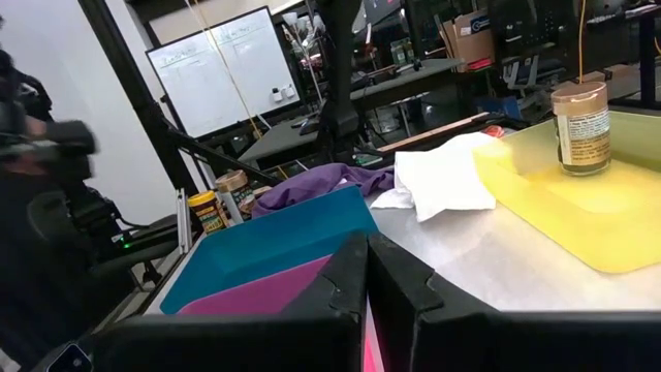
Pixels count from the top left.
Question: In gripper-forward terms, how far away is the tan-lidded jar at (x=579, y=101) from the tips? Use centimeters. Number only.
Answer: 33.0

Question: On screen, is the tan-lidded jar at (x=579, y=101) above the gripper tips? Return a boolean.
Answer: True

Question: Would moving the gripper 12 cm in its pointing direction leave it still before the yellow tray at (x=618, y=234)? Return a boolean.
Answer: True

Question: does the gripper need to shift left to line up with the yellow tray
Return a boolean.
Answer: False

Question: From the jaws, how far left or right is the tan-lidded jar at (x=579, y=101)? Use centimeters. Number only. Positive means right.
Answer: 28.9

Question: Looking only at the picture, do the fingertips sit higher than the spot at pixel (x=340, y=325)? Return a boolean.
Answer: True

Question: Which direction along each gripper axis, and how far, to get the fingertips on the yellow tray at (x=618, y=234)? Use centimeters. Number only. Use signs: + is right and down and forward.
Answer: 22.3, 7.8, 15.1

